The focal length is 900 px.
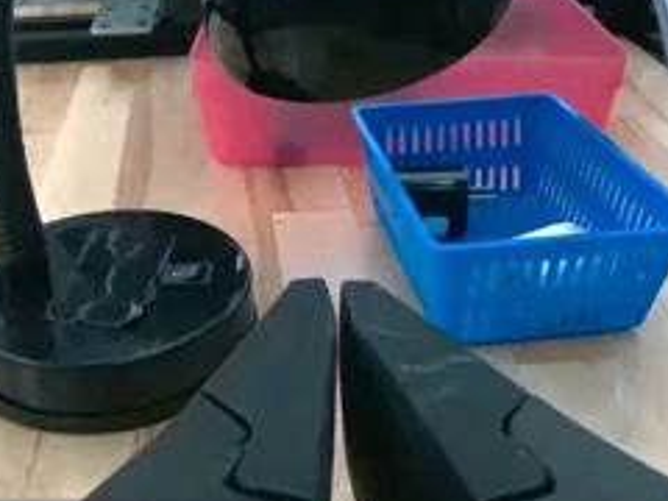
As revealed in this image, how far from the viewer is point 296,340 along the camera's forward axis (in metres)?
0.087

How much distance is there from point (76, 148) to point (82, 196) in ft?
0.205

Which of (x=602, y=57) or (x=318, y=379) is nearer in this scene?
(x=318, y=379)

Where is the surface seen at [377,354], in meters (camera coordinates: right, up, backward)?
(0.004, -0.010, -0.086)

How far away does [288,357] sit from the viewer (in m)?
0.083

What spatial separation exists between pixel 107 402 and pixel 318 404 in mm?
316

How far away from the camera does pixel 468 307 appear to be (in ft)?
1.388

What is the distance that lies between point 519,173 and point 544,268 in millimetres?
166

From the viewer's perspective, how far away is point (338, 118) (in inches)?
22.62

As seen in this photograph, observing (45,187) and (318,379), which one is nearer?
(318,379)

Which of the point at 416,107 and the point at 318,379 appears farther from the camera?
the point at 416,107

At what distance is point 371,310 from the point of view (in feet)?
0.318

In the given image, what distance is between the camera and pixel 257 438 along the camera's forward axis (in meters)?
0.068

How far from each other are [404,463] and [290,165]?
520 millimetres

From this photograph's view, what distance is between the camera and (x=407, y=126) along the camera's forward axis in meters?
0.546

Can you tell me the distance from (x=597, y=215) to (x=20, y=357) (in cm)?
31.1

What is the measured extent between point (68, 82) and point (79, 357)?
38.3 centimetres

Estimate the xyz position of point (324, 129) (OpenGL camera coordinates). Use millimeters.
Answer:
(-7, 79, -580)

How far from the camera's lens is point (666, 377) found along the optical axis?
42.4 centimetres

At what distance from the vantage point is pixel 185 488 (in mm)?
60

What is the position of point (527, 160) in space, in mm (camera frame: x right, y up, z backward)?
(118, 57, -566)
